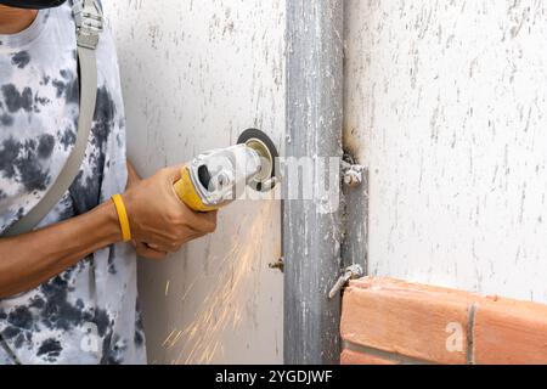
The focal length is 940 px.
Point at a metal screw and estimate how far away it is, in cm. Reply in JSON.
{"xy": [345, 278], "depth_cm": 128.3}
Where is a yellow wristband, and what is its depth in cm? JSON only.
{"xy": [122, 218], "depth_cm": 132.3}
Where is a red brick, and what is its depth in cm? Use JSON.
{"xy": [406, 319], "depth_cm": 120.2}
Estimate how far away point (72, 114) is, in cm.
134.0
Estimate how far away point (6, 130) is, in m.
1.282
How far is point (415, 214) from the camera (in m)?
1.230
